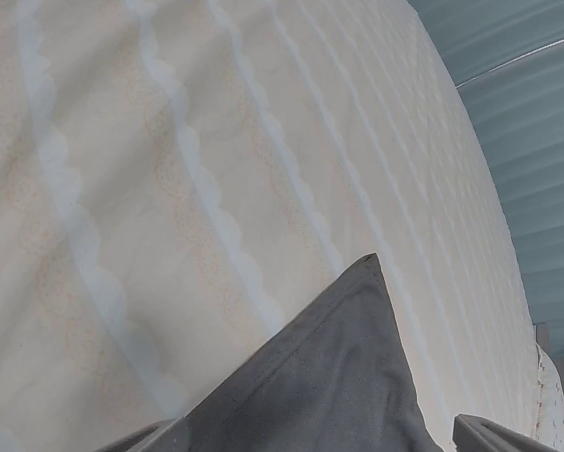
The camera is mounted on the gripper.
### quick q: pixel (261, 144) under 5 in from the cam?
Nope

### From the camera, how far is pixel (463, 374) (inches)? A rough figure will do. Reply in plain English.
Around 13 in.

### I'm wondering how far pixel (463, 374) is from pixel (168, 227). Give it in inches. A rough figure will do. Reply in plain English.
Straight line: 17 in.

